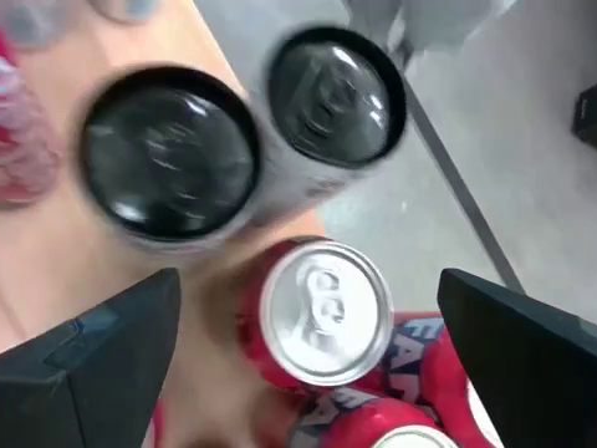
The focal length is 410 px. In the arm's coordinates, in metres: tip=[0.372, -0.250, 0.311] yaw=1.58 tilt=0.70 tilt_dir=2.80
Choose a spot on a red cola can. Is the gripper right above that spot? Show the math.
Red cola can: pixel (325, 312)
Where the gripper would land: (275, 304)
Offset right in the image ≈ 0.020 m
Offset up in the image ≈ -0.003 m
Image right, in the arm's axes = (cos(yaw), sin(yaw)) = (cos(1.58), sin(1.58)) = (-0.009, 1.000)
Image up, in the arm's axes = (-sin(yaw), cos(yaw)) = (-1.000, -0.009)
Move = offset right · image right + offset up · image up = 0.020 · (-0.009, 1.000) + (-0.003) · (-1.000, -0.009) = (0.003, 0.020) m
New position = tip + move = (0.372, -0.250) + (0.003, 0.020) = (0.375, -0.230) m
Length of the move = √(0.003² + 0.020²) = 0.02022 m
Lined up (within 0.02 m)? 0.02022 ≥ 0.02, so no
